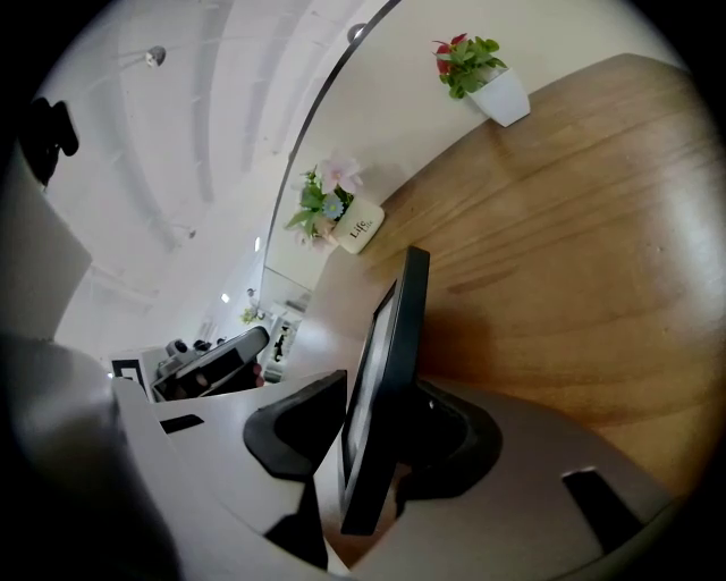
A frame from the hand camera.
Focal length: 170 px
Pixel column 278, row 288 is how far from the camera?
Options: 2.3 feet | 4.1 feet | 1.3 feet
4.1 feet
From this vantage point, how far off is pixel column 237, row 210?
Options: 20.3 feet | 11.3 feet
11.3 feet
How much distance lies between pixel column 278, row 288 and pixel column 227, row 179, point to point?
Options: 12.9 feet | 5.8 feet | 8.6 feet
12.9 feet
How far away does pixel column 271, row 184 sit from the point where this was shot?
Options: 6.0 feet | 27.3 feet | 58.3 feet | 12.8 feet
12.8 feet
